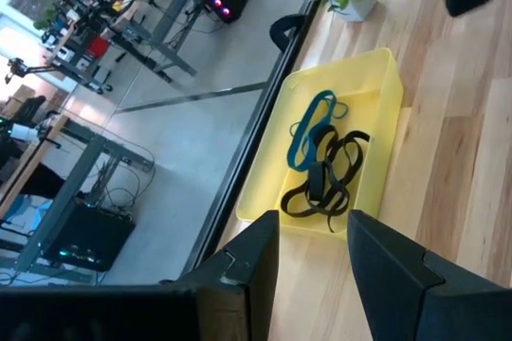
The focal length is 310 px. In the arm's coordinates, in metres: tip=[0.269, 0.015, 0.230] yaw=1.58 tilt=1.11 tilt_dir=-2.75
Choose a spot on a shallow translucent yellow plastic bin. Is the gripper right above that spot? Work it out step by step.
Shallow translucent yellow plastic bin: pixel (361, 77)
Going straight down, the gripper lands at: (470, 325)
Gap right in the image ≈ -0.037 m
Gap up in the image ≈ 0.336 m
Image right, in the arm's axes = (cos(yaw), sin(yaw)) = (cos(1.58), sin(1.58)) = (-0.009, 1.000)
Image up, in the arm's axes = (-sin(yaw), cos(yaw)) = (-1.000, -0.009)
Move = gap right × image right + gap up × image up = -0.037 × (-0.009, 1.000) + 0.336 × (-1.000, -0.009) = (-0.336, -0.040) m
Target = tip + move = (0.269, 0.015) + (-0.336, -0.040) = (-0.067, -0.025) m
Distance to move = √((-0.336)² + (-0.040)²) = 0.338 m
Lined up (within 0.02 m)? 0.338 ≥ 0.02, so no
